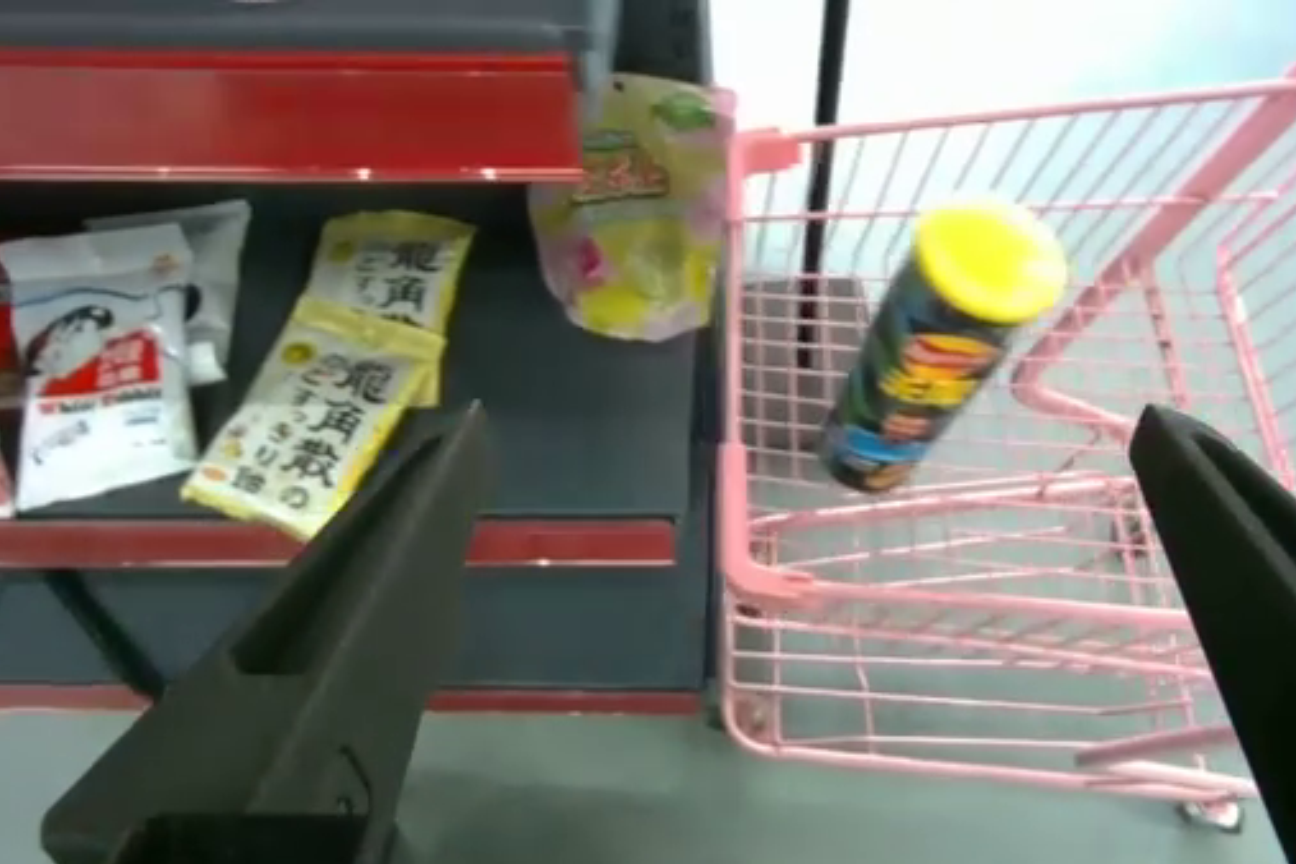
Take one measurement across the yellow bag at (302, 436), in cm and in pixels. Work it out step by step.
Physical size: about 18.9 cm
Edges: (250, 520), (378, 317)
Size in the image = sqrt((378 - 250)^2 + (520 - 317)^2) = 240 px
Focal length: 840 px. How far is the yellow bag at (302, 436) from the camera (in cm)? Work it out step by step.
Depth = focal length * physical size / size in the image = 840 * 18.9 / 240 = 66.1 cm
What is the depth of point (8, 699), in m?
1.010
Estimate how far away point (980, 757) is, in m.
1.045
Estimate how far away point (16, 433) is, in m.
0.659
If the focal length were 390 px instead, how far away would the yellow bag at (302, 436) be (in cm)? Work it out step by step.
Depth = focal length * physical size / size in the image = 390 * 18.9 / 240 = 30.7 cm
